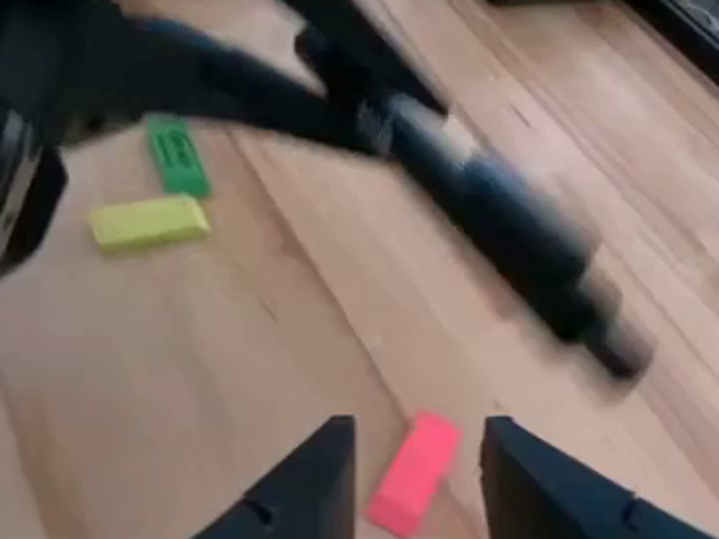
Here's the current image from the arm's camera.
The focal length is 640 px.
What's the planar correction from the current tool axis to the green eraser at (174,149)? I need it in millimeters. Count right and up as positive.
(-103, 31)
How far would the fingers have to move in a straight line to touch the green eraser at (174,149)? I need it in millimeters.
252
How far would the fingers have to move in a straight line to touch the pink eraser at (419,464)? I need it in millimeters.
143
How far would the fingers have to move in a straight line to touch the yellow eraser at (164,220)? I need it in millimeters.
215
